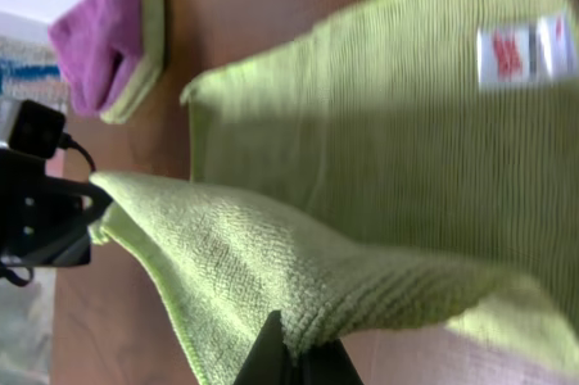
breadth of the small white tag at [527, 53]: 0.9 inches
